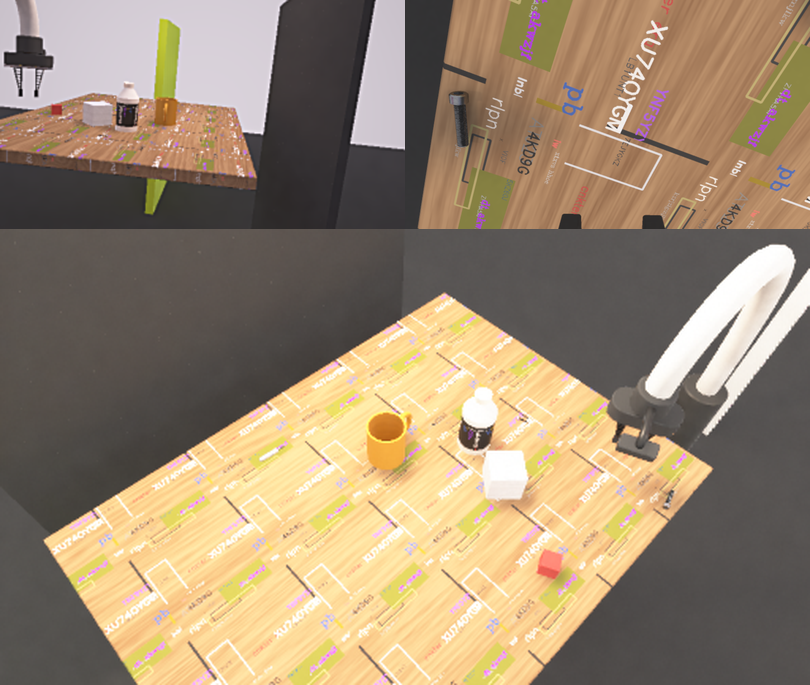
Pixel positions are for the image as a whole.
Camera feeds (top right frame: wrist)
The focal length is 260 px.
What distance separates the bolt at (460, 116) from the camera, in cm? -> 19.0
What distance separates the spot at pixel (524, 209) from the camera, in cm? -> 23.3
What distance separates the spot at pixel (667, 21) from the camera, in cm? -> 17.2
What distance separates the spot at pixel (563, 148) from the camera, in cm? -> 20.9
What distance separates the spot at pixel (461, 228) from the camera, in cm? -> 24.3
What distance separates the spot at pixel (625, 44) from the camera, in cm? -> 17.8
